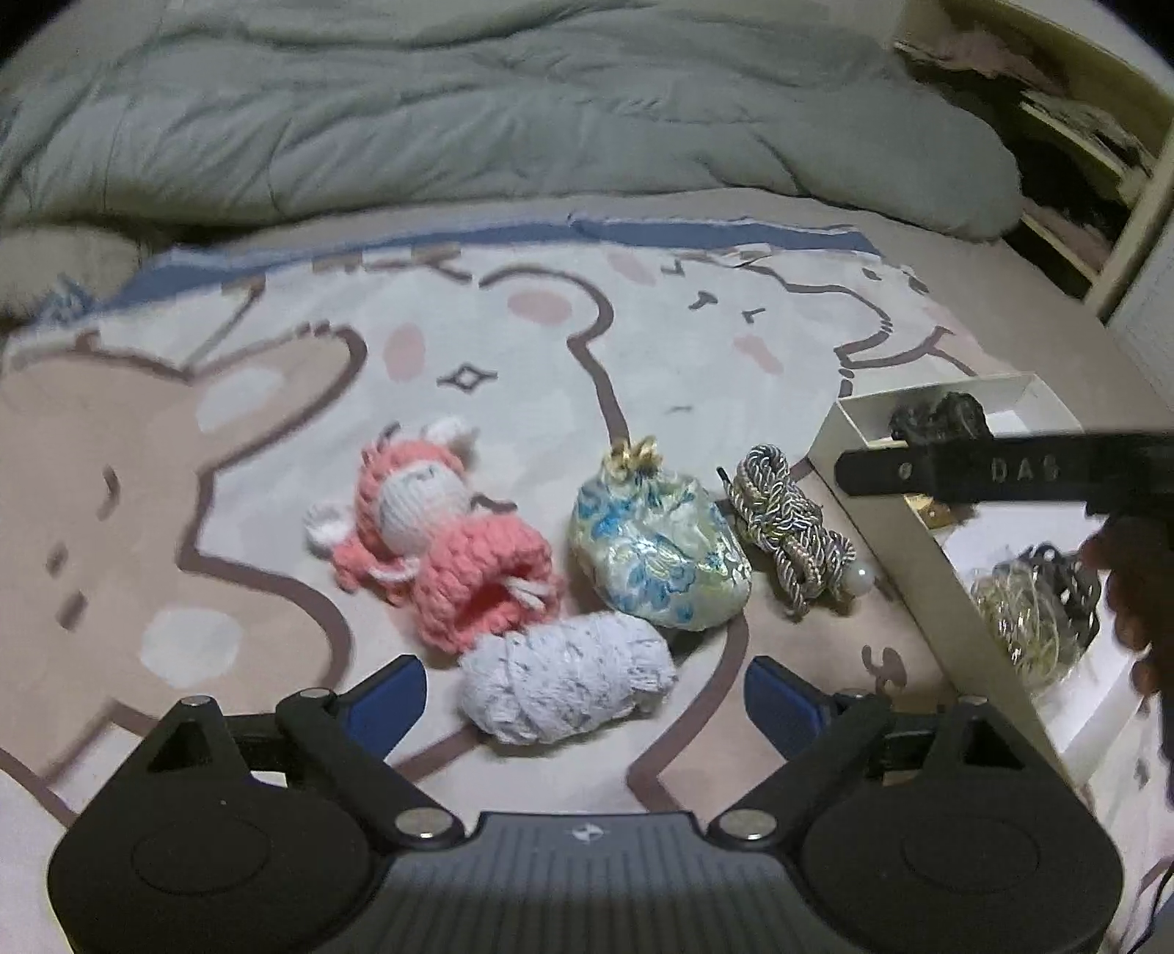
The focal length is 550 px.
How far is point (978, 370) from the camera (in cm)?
42.4
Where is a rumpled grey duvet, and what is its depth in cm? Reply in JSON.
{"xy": [513, 110], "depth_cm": 47.9}
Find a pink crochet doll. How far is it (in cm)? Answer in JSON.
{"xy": [432, 535], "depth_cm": 22.5}
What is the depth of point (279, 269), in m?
0.348
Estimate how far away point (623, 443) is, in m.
0.312
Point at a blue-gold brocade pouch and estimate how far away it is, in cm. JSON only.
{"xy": [660, 550], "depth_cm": 21.9}
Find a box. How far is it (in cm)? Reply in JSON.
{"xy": [902, 528], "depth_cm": 26.9}
